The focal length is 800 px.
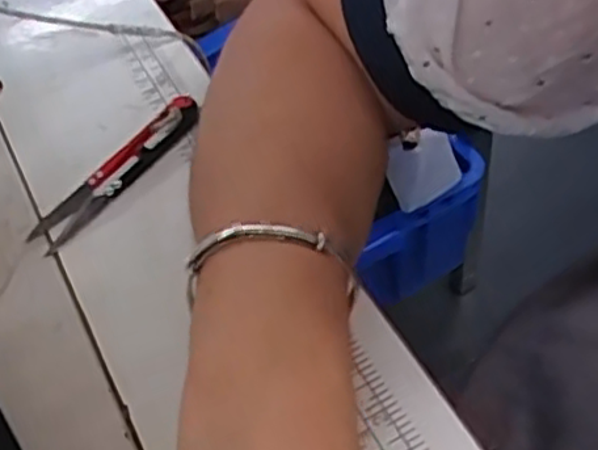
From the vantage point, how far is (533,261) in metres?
1.198

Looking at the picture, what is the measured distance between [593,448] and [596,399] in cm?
3.1

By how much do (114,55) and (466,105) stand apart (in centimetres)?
22.1

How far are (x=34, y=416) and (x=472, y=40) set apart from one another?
23.4 centimetres

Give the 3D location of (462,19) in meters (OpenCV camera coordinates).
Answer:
(0.064, -0.081, 0.313)

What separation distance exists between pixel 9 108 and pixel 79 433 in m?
0.201

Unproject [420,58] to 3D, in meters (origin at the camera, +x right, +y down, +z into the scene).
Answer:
(0.047, -0.065, 0.310)

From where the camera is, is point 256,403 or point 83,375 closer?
point 256,403

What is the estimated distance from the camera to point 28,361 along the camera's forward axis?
1.132ft

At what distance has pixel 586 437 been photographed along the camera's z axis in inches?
17.29

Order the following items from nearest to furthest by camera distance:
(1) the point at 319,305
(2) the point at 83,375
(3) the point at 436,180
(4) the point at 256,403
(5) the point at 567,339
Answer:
(4) the point at 256,403
(1) the point at 319,305
(2) the point at 83,375
(5) the point at 567,339
(3) the point at 436,180

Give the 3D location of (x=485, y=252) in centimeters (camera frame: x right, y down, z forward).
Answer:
(27.3, 4.0, 115.8)

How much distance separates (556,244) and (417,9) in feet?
3.190

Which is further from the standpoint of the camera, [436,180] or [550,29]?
[436,180]

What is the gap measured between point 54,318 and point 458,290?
868 mm

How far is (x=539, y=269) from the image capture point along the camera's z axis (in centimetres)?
120.3

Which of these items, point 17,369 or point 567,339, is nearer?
point 17,369

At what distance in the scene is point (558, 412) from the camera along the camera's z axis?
17.98 inches

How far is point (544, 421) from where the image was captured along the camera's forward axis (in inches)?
17.89

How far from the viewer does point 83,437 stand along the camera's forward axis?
0.319m

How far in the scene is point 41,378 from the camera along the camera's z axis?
338mm

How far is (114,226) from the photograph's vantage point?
386 mm

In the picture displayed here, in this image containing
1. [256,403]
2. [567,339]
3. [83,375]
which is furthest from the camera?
[567,339]
